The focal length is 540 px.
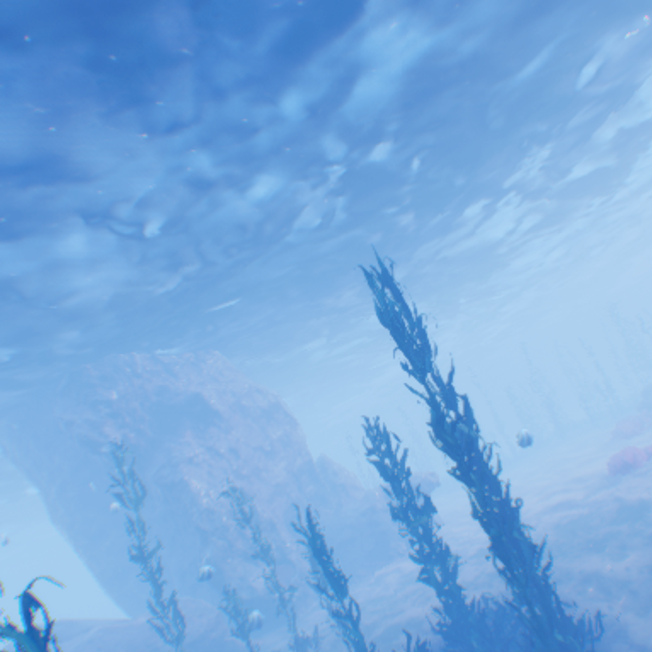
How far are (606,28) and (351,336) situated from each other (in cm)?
2452

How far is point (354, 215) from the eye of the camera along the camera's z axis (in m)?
20.7

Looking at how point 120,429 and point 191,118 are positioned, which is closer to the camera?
point 191,118

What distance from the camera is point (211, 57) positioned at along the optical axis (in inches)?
462

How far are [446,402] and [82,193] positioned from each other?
1013cm

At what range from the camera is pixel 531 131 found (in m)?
19.8

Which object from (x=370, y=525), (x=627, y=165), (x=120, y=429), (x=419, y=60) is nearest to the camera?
(x=419, y=60)

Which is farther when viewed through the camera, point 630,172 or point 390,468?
point 630,172

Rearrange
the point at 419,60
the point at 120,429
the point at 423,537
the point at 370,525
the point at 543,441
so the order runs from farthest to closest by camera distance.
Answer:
the point at 543,441 → the point at 370,525 → the point at 120,429 → the point at 419,60 → the point at 423,537

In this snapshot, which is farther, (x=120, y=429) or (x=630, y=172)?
(x=630, y=172)

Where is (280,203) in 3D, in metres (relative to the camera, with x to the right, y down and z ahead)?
(-1.31, -3.85, 17.92)

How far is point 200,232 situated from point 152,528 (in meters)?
14.5

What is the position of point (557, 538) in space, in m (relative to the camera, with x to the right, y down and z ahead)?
(6.92, 6.35, 15.12)

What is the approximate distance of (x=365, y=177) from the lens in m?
18.4

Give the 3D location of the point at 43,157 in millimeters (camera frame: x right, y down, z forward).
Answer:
(-5851, -3524, 12674)

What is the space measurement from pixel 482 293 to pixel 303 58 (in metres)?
31.6

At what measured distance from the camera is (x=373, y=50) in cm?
1313

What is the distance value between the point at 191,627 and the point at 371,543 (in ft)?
27.5

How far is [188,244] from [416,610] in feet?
42.6

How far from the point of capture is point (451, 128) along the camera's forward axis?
17.6 meters

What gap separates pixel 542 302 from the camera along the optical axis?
5682cm

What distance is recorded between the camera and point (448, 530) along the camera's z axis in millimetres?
24122

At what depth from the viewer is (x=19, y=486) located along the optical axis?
1527 inches
